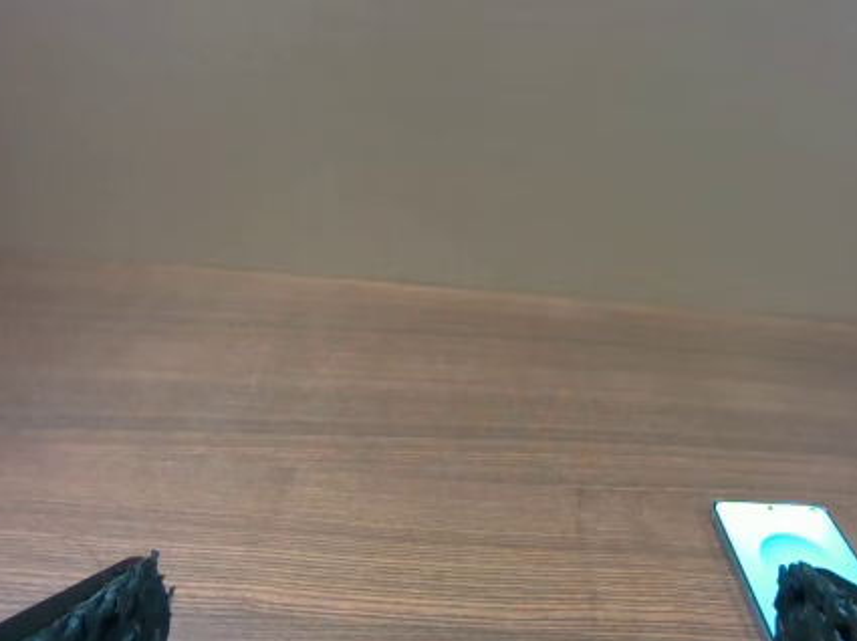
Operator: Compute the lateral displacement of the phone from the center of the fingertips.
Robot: right 16.0 cm
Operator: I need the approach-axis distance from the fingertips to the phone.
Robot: roughly 21.2 cm
